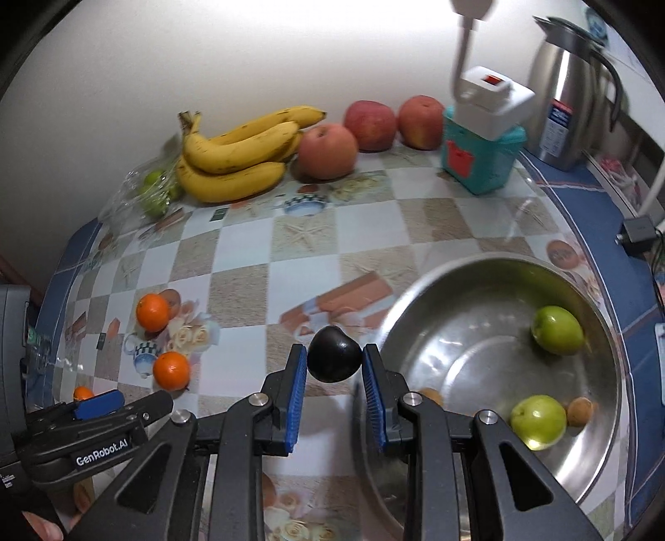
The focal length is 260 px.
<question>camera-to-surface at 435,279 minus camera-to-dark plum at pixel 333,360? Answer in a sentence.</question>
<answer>The depth gap between the dark plum at pixel 333,360 and the farther surface at 435,279 is 5 cm.</answer>
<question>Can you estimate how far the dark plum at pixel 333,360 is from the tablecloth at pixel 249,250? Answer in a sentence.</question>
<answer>Going straight from the tablecloth at pixel 249,250 to the dark plum at pixel 333,360 covers 17 cm.</answer>
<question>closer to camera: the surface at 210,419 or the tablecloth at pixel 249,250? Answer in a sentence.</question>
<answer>For the surface at 210,419 versus the tablecloth at pixel 249,250, closer to the camera is the surface at 210,419.</answer>
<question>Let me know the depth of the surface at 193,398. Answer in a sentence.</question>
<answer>The distance between the lens and the surface at 193,398 is 19 cm.</answer>
